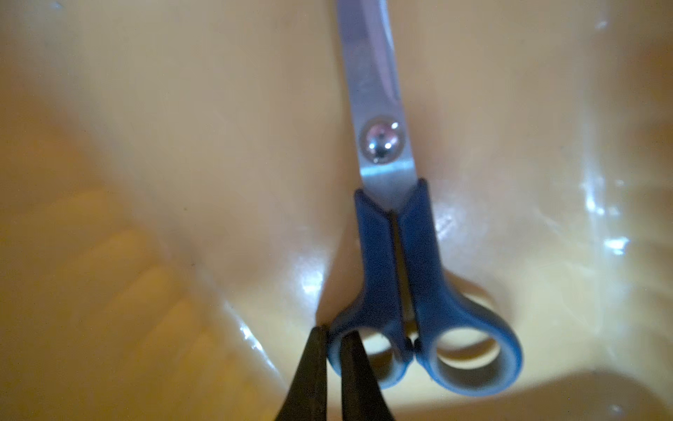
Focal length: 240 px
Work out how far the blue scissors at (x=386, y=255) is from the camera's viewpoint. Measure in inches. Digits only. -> 3.0
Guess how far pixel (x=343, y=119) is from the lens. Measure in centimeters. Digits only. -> 7.0
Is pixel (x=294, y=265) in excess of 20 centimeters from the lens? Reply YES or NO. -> NO
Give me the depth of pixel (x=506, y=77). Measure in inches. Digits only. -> 2.4
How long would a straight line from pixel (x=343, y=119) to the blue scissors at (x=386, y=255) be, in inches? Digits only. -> 1.6
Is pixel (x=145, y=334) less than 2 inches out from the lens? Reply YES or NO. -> NO
